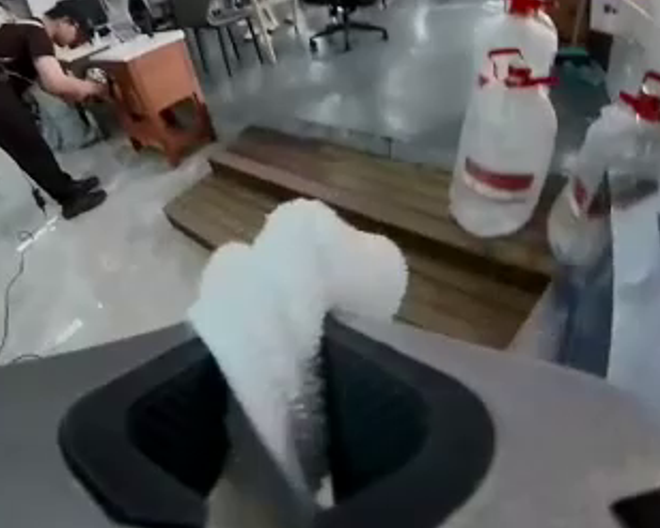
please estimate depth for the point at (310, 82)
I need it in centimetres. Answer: Estimated at 180.4 cm.
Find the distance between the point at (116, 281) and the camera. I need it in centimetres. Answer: It's 132.8 cm away.
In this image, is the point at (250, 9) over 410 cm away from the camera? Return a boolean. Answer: False
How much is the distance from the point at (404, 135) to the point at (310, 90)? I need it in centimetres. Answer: That's roughly 78.7 cm.
